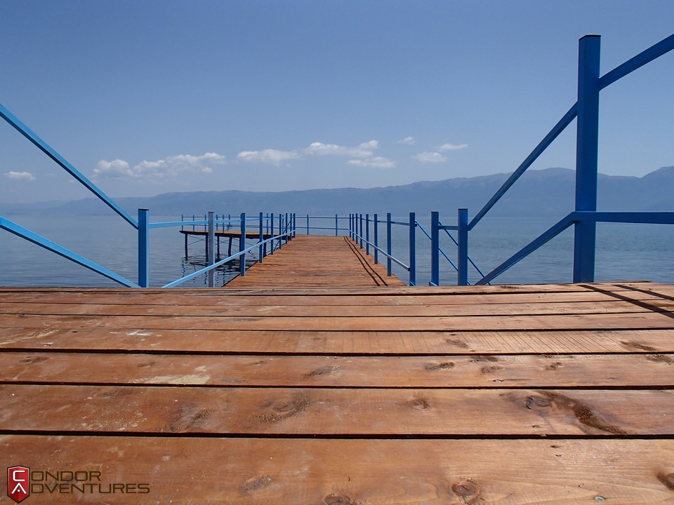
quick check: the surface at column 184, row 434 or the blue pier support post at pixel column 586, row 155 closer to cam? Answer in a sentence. Looking at the surface at column 184, row 434 and the blue pier support post at pixel column 586, row 155, what sits nearer the lens is the surface at column 184, row 434.
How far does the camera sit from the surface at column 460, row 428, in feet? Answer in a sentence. From where the picture was taken, the surface at column 460, row 428 is about 6.0 ft away.
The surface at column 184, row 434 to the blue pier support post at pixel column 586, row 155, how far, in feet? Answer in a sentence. Going straight from the surface at column 184, row 434 to the blue pier support post at pixel column 586, row 155 covers 6.2 ft.
